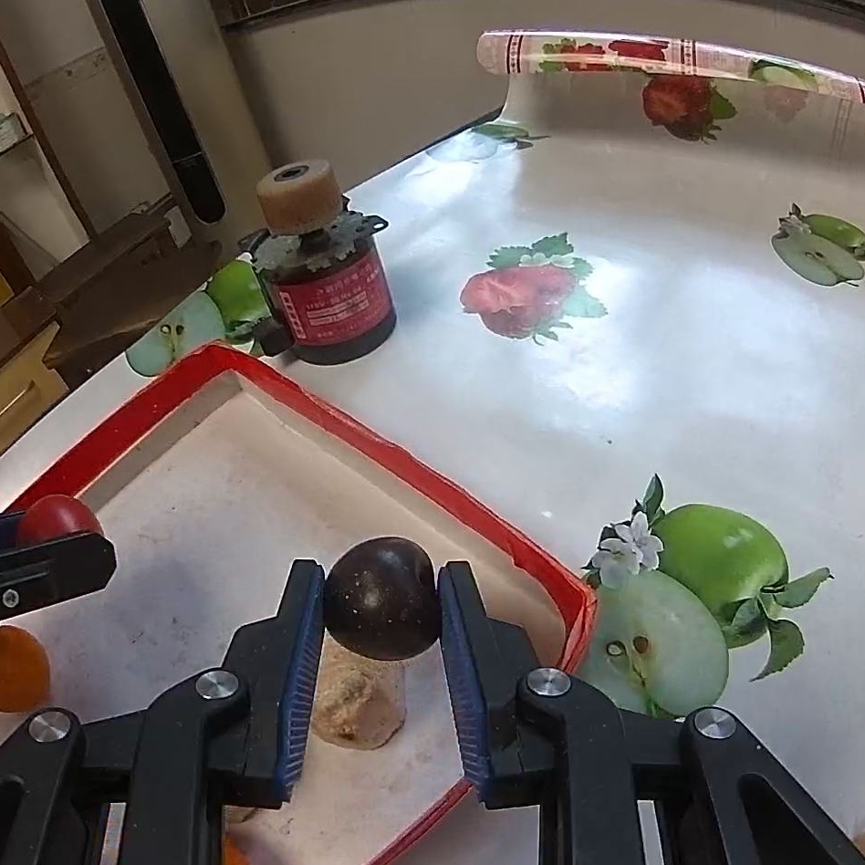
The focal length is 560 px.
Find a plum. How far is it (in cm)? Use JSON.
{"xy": [380, 597], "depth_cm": 11.3}
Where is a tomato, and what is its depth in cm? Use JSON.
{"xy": [55, 515], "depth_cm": 15.9}
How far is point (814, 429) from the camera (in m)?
0.173
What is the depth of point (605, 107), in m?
0.364
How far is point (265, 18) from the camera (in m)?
1.438
